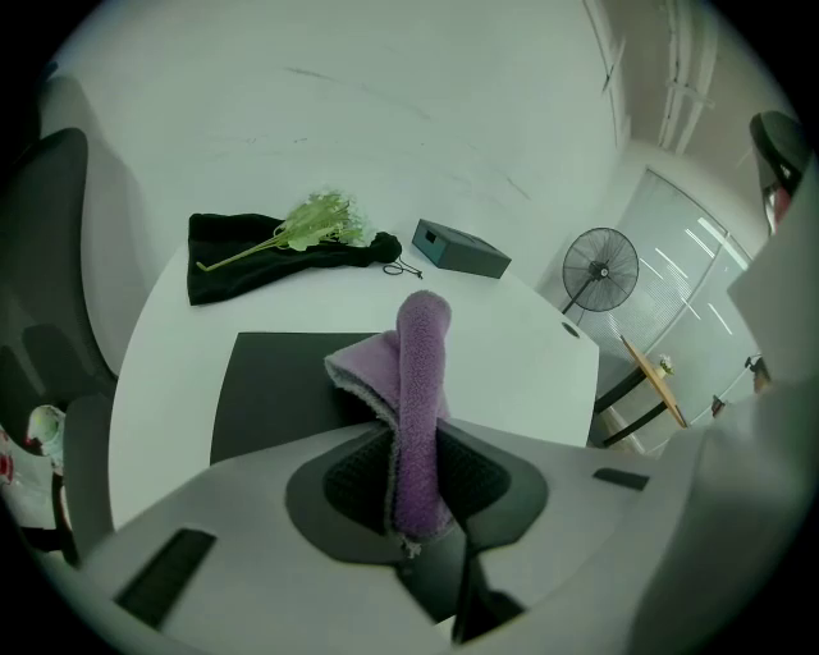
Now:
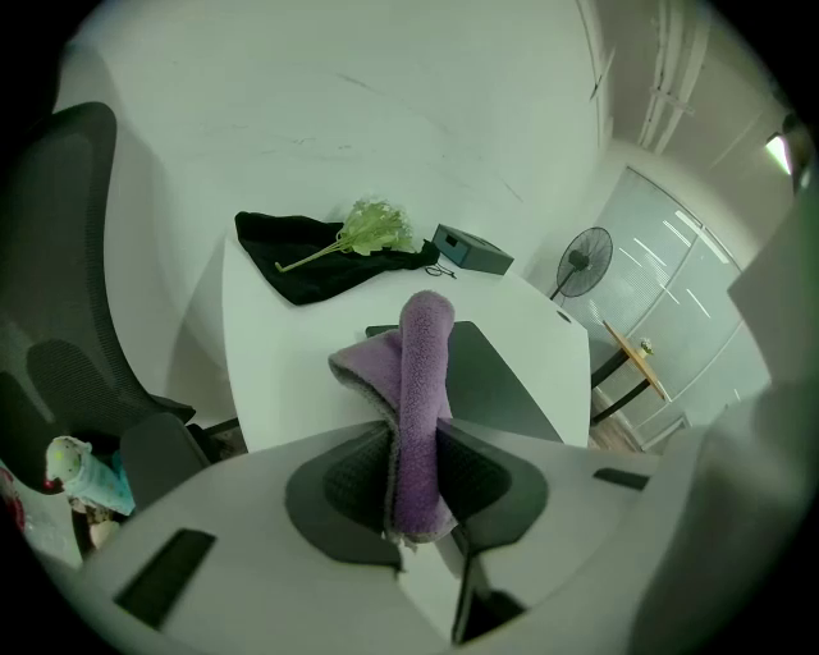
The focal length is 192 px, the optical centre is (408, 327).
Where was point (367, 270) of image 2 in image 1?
[287, 266]
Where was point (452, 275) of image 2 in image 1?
[418, 274]
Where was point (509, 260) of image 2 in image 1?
[506, 260]
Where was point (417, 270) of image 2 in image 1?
[370, 268]
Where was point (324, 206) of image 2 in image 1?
[286, 203]
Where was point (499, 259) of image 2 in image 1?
[492, 259]
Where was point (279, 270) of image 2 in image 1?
[202, 269]
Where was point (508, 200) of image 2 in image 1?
[512, 197]
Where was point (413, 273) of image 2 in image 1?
[365, 271]
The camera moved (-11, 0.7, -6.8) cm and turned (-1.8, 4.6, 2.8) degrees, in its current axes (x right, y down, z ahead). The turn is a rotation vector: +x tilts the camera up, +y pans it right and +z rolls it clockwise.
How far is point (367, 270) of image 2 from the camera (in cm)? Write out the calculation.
In image 1: (287, 266)
Lens distortion: too large to triangulate
Depth by eye: about 26.1 cm
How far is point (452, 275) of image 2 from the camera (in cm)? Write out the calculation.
In image 1: (418, 274)
Lens distortion: small
Corrected for the turn = (418, 274) rotated by (1.8, -4.6, -2.8) degrees = (400, 267)
Shift in x = 400 - 452 = -52 px
Pixels from centre = 400 - 408 = -8 px
Depth = (focal length * move right - pixels from centre * move ahead) / shift = (192 * (-11) - (-8) * (-6.8)) / (-52) = (-2112 - 54.4) / (-52) = -2166.4 / (-52) = 41.7 cm
